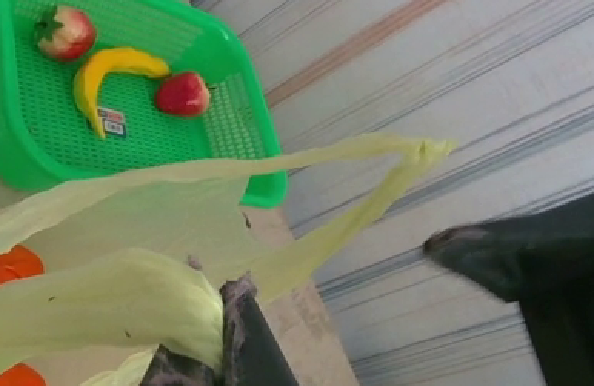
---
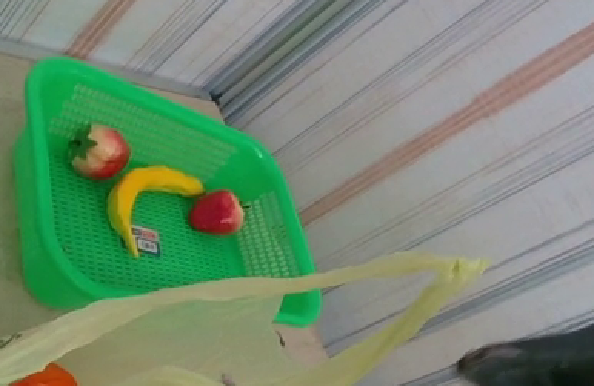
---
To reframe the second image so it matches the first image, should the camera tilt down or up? Down.
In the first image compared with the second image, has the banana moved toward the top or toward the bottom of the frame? Toward the top.
